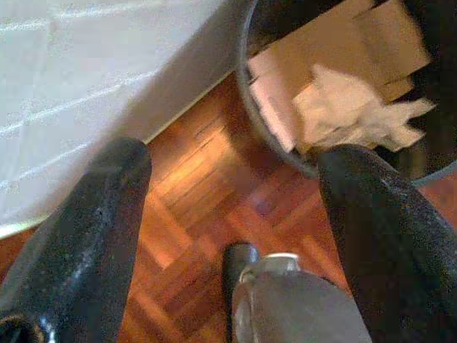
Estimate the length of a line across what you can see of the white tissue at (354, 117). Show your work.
Physical size ≈ 16.1 cm
Edges: (294, 98), (419, 138)
Size in the image = √((419 − 294)² + (138 − 98)²) = 131 px
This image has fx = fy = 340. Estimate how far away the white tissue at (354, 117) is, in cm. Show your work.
Depth = focal length × physical size / size in the image = 340 × 16.1 / 131 = 41.8 cm
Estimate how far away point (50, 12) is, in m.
0.173
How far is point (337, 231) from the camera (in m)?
0.089
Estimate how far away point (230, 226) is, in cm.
61.4
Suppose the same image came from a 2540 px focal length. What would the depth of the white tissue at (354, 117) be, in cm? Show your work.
Depth = focal length × physical size / size in the image = 2540 × 16.1 / 131 = 312.2 cm
